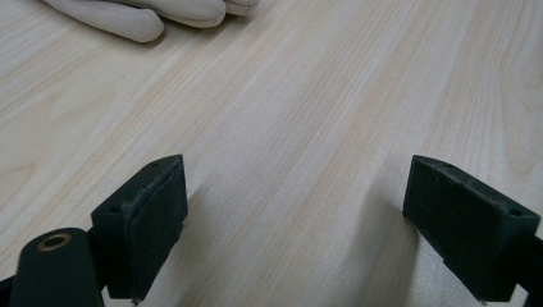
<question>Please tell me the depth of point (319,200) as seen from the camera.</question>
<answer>4.2 inches</answer>
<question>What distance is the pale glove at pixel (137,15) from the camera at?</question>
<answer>5.5 inches</answer>
